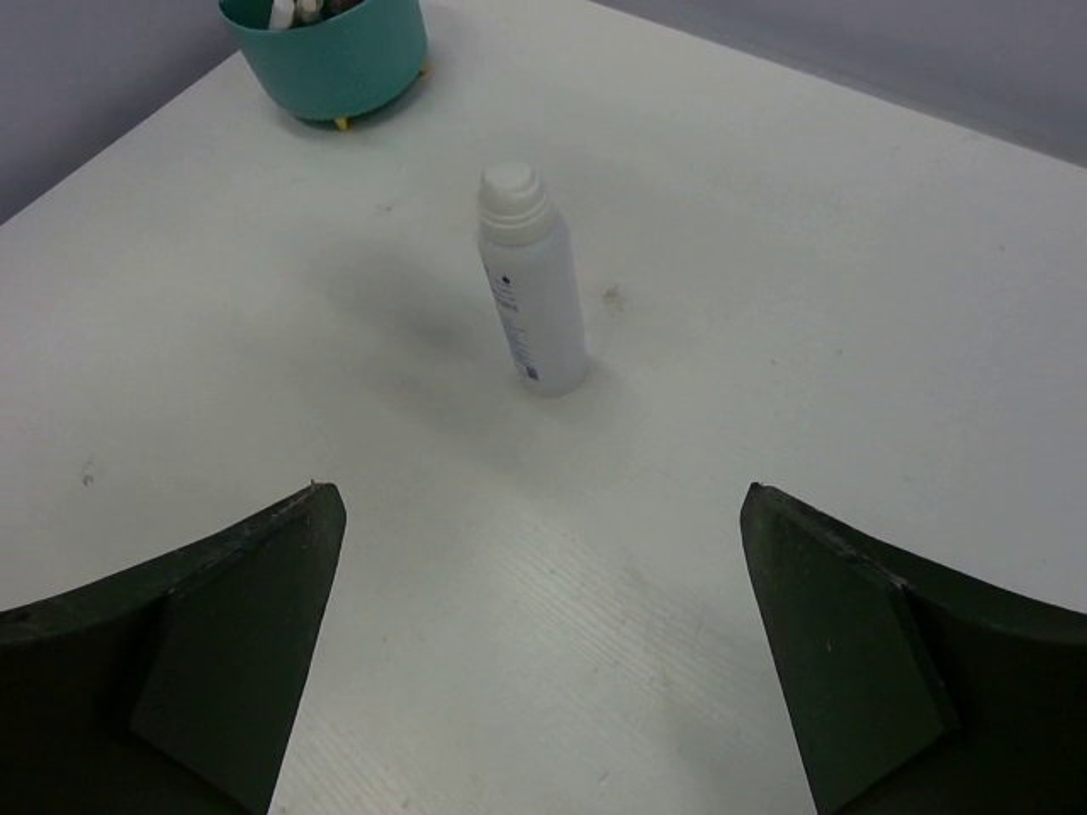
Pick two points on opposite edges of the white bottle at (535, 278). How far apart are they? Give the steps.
Actual size ≈ 4.0 cm
Opposite edges: (492, 285), (572, 273)
Apparent size = sqrt((572 - 492)^2 + (285 - 273)^2) = 81 px
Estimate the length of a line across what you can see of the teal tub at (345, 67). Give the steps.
Actual size ≈ 13.3 cm
Opposite edges: (248, 63), (423, 63)
Apparent size = 423 - 248 = 175 px
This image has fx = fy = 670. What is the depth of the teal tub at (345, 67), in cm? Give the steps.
Depth = focal length * actual size / apparent size = 670 * 13.3 / 175 = 50.9 cm
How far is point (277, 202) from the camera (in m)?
0.524
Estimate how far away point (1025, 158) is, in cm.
43.9
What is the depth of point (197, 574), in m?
0.091
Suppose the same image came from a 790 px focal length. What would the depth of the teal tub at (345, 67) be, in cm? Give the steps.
Depth = focal length * actual size / apparent size = 790 * 13.3 / 175 = 60.0 cm
